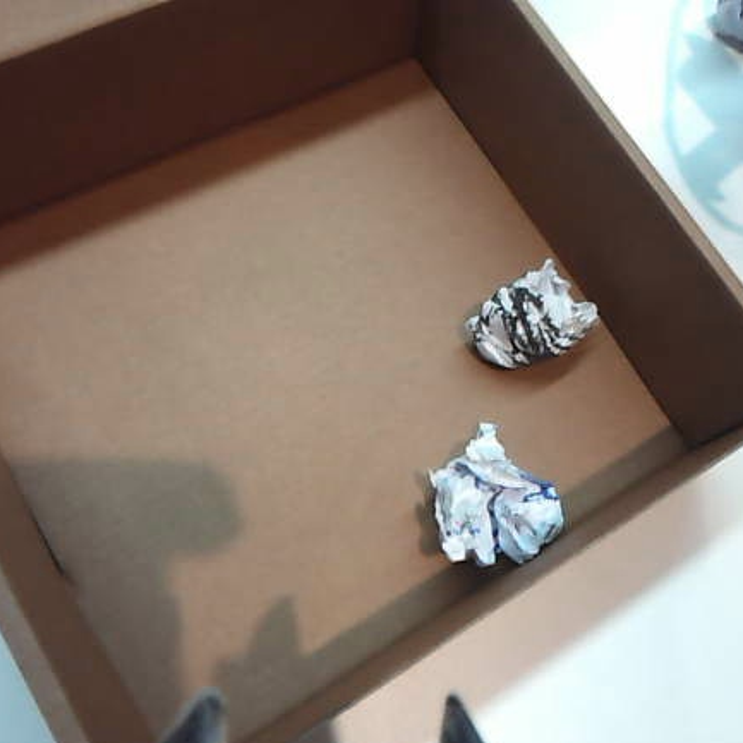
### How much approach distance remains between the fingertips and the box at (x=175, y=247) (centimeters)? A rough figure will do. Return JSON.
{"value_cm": 19}

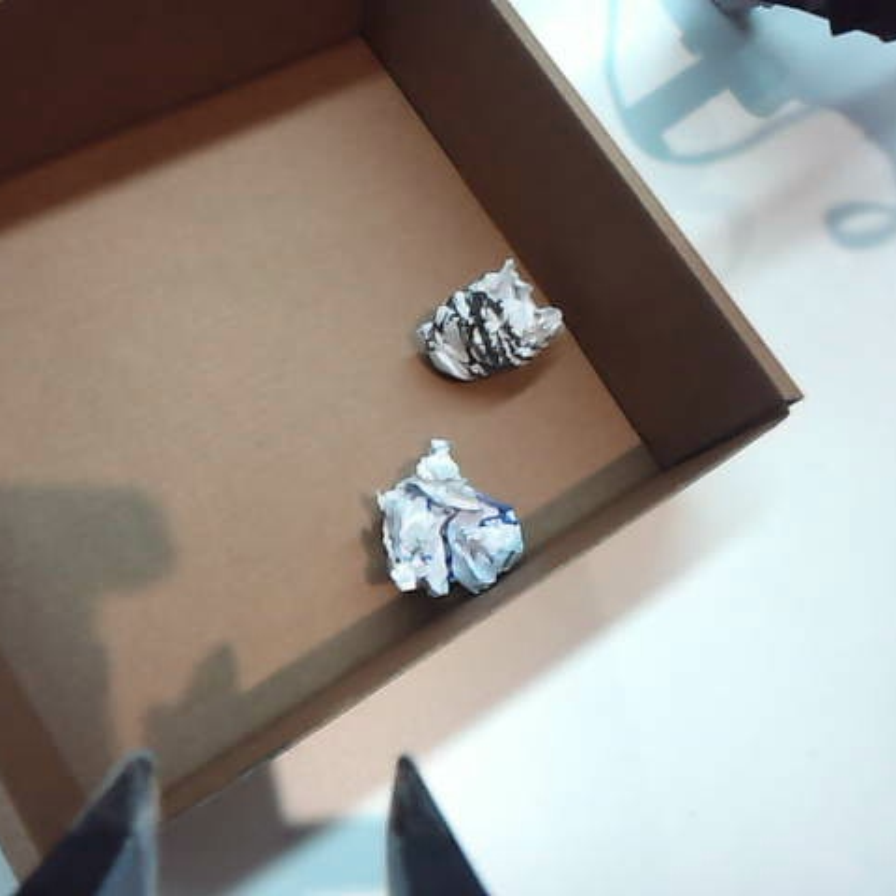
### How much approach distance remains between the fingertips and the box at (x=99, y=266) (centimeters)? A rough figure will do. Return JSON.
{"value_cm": 19}

